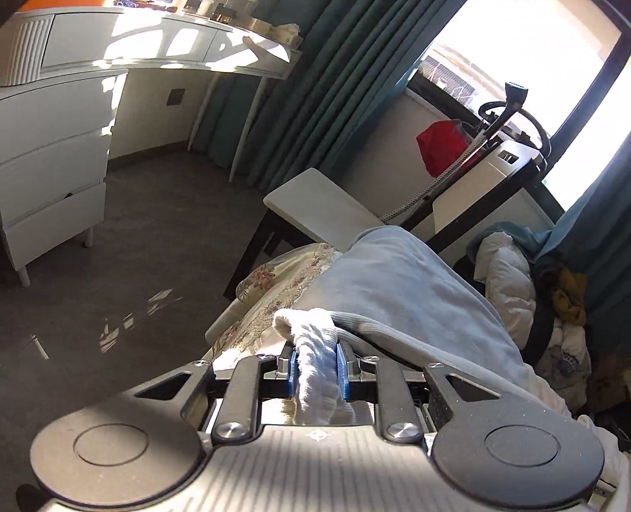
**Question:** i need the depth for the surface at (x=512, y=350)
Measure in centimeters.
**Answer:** about 36.2 centimeters

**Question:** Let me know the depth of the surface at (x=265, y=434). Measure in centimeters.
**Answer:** about 6.0 centimeters

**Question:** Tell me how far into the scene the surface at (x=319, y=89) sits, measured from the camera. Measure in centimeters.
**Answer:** about 121.8 centimeters

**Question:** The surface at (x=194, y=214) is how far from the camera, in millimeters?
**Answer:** about 1199 millimeters

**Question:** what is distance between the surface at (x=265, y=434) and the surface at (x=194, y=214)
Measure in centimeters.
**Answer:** about 129.6 centimeters

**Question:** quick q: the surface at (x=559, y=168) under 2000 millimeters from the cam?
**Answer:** yes

